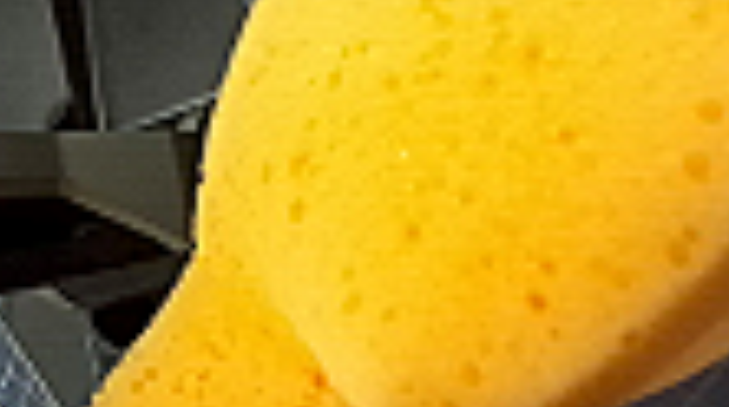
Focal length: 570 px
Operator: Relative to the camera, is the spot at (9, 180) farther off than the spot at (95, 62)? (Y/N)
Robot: N
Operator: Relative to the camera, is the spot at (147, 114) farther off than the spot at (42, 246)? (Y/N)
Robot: Y
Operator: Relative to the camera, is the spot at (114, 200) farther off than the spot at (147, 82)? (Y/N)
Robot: N
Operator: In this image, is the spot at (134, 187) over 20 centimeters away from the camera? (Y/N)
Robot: Y
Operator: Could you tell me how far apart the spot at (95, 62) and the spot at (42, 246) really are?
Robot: ~24.1 centimeters
